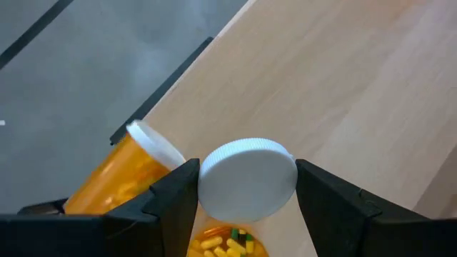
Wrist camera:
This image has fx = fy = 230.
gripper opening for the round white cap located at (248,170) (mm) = 42
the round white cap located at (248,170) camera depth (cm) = 9.4
